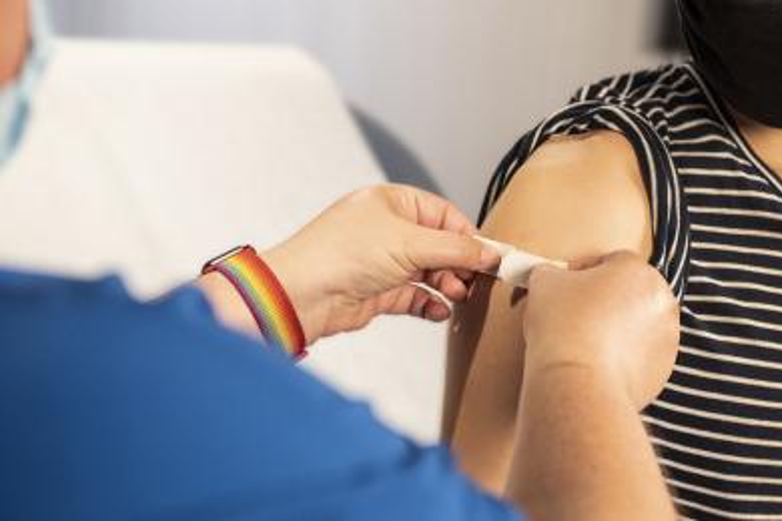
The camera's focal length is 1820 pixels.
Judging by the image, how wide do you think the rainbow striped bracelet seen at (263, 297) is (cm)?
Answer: around 2.0 centimeters
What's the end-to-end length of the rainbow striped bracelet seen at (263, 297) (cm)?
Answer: around 6.5 centimeters
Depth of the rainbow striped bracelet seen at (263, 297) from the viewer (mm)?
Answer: around 927 millimeters
